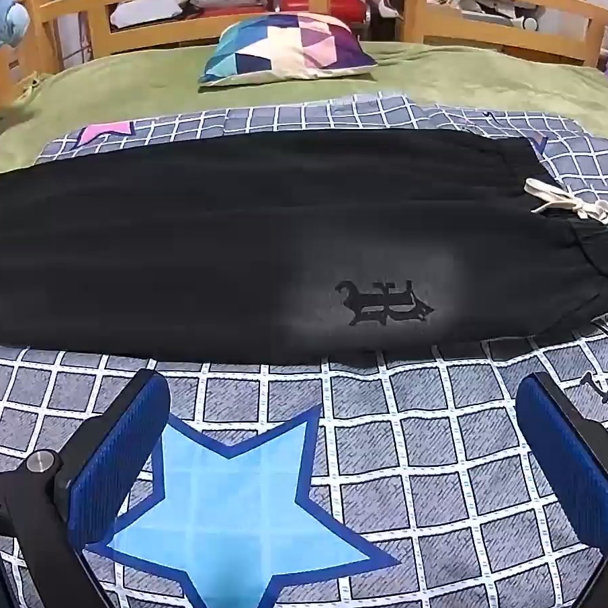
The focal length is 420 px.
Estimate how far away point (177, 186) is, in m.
0.442
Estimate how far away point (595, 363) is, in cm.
28.1
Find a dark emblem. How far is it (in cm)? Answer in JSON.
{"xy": [383, 303], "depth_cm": 31.5}
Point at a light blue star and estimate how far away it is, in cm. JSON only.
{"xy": [228, 511], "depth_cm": 19.9}
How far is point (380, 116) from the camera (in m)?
0.621
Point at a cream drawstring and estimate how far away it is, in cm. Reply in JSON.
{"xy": [571, 205], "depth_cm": 42.0}
